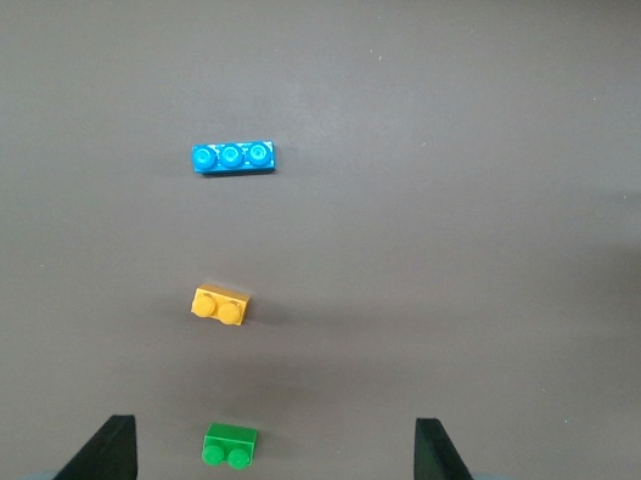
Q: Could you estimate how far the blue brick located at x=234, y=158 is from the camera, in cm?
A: 54.0 cm
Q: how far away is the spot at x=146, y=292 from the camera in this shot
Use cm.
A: 59.7 cm
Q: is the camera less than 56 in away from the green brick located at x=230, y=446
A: yes
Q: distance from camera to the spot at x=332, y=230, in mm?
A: 600 mm
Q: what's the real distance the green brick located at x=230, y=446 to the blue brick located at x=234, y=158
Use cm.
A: 35.2 cm
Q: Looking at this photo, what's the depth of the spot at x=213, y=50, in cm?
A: 57.5 cm
